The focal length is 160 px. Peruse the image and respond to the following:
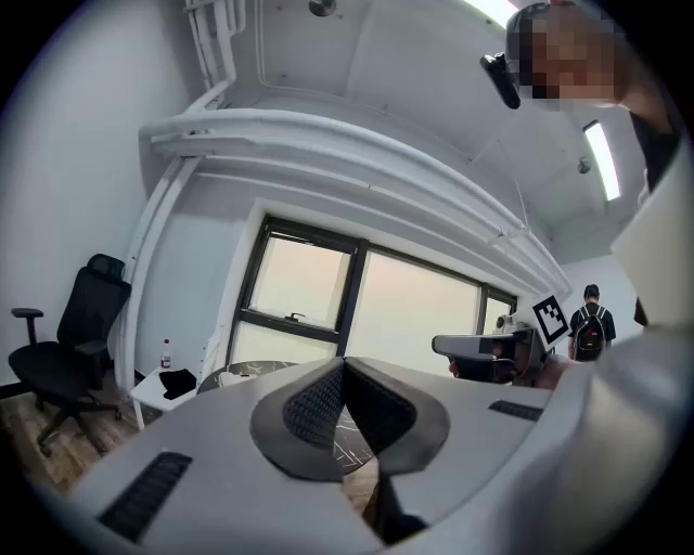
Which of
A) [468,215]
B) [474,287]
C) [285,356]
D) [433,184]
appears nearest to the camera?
[433,184]

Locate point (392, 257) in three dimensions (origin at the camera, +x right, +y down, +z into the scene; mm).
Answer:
(464, -203, 1578)

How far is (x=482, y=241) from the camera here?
4.377 feet

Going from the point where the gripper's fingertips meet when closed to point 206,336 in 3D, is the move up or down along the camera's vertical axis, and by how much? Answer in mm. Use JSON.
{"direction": "down", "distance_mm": 349}

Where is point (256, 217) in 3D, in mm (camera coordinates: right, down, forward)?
(-715, -490, 1183)

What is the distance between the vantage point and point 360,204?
1233mm

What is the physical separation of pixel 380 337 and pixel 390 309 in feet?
0.940

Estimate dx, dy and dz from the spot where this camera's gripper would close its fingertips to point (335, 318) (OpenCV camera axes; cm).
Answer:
(-9.2, 30.3, 130.7)

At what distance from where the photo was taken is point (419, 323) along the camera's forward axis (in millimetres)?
1557

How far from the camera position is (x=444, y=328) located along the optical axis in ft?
5.275

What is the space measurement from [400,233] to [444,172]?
561mm

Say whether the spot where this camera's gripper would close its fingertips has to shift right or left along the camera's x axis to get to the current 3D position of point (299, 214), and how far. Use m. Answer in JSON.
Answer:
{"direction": "left", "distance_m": 0.375}

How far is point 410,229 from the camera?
4.252 ft

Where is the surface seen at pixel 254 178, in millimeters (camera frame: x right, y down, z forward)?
(-740, -814, 1114)

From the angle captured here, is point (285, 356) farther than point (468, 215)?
Yes

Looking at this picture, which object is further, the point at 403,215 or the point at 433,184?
the point at 403,215

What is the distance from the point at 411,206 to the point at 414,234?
0.774ft

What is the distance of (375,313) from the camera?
4.875ft

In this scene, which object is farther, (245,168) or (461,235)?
(461,235)

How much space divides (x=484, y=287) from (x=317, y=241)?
2.104m

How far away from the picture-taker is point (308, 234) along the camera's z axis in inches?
55.65

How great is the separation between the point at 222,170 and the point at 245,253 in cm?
79.4

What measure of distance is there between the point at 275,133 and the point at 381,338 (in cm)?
181.1

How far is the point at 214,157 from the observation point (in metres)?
0.937

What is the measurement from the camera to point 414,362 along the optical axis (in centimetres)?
149.0

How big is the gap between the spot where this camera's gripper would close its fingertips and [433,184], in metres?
1.168

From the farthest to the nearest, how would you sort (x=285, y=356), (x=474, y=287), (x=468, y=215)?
(x=474, y=287)
(x=285, y=356)
(x=468, y=215)
